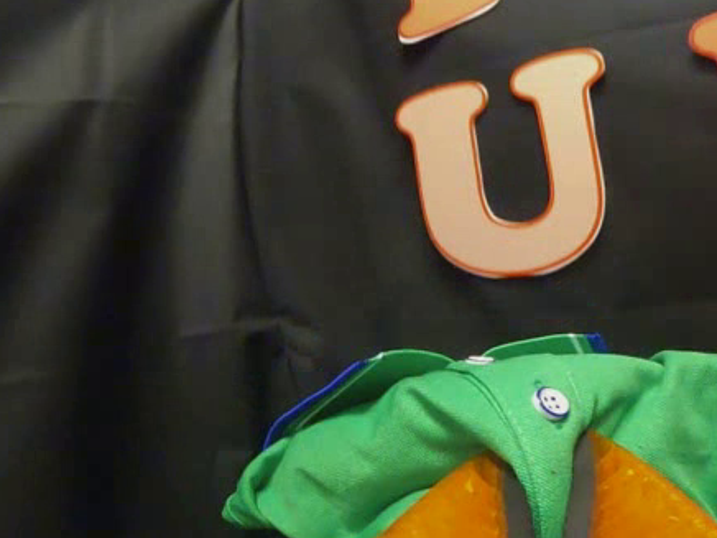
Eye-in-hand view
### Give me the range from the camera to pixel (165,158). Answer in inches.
roughly 35.0 in

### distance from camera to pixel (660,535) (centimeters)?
roughly 8.0 cm

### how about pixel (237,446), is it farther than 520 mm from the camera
yes

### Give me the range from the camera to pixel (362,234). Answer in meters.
roughly 0.919 m

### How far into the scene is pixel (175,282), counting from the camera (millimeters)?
roughly 852 mm

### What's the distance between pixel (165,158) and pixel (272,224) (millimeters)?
roughly 238 mm

